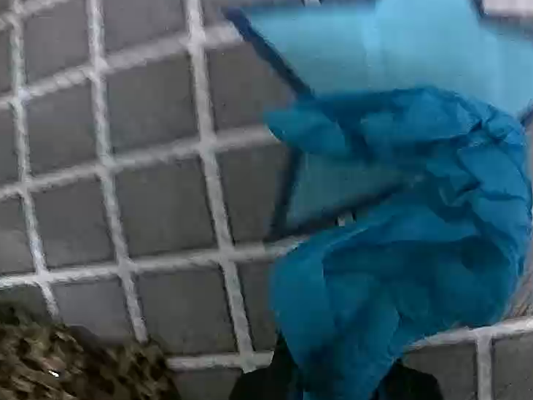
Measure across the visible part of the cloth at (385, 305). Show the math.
Real span ≈ 5.2 cm
Edge pixels: (273, 307), (505, 304)
Span in pixels = sqrt((505 - 273)^2 + (307 - 304)^2) = 232 px
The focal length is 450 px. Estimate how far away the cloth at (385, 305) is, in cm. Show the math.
Depth = focal length * real span / span in pixels = 450 * 5.2 / 232 = 10.1 cm
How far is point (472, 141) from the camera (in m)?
0.103
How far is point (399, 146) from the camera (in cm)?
10.5
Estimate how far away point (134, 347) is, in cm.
15.6
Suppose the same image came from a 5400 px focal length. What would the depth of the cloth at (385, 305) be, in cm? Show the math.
Depth = focal length * real span / span in pixels = 5400 * 5.2 / 232 = 121.0 cm
